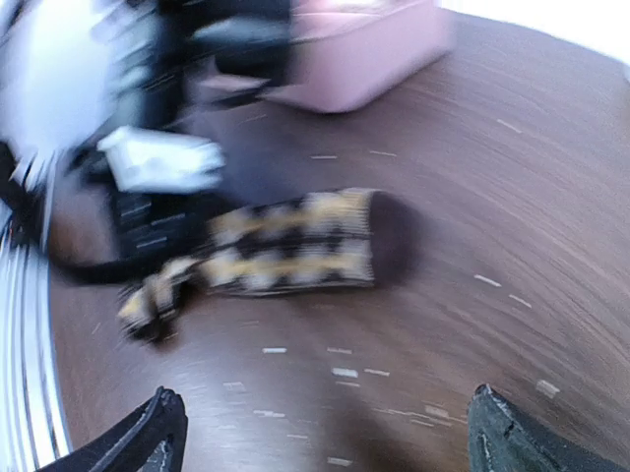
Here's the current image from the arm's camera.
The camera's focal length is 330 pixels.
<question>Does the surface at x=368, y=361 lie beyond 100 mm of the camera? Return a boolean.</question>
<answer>True</answer>
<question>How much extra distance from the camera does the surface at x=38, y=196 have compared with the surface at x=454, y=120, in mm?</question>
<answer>127 mm</answer>
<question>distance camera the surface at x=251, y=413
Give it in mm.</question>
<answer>152 mm</answer>
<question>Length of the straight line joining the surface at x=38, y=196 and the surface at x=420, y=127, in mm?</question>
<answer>540 mm</answer>
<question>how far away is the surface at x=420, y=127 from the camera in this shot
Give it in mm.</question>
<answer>267 mm</answer>
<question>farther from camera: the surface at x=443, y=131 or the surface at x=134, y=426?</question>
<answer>The surface at x=443, y=131</answer>
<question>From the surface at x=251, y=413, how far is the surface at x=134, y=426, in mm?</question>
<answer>96 mm</answer>
